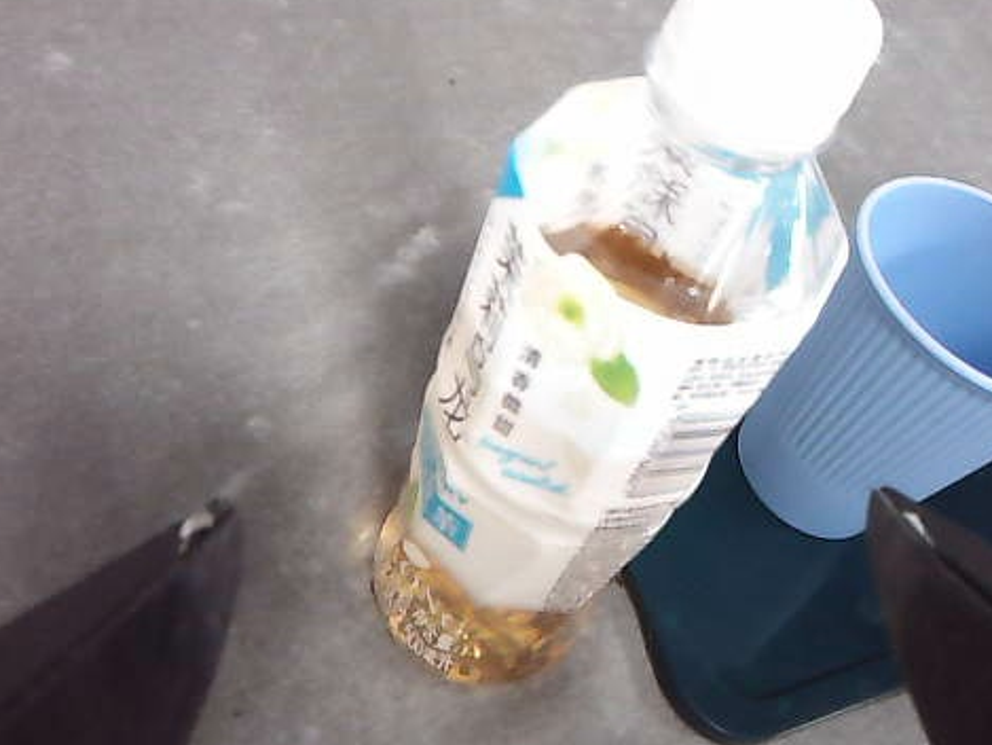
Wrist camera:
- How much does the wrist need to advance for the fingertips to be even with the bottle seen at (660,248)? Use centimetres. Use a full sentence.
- Along the tool axis, the bottle seen at (660,248) sits beyond the tool tip by 4.3 centimetres.
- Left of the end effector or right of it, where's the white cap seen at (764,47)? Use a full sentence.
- To bring the tool in line with the white cap seen at (764,47), nudge it right.
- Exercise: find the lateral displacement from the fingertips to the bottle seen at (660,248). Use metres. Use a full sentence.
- Compared with the fingertips, the bottle seen at (660,248) sits off to the side by 0.016 metres right.
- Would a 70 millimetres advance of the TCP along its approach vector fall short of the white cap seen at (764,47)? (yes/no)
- No
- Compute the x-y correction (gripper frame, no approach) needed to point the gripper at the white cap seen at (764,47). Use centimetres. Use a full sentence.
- Aligning the claw with the white cap seen at (764,47) in the tool frame takes 2.8 centimetres right and 5.6 centimetres up.
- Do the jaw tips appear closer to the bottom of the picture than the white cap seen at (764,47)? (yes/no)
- Yes.
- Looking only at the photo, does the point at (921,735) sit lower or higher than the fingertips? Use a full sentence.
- In the photo, the point at (921,735) appears lower than the fingertips.
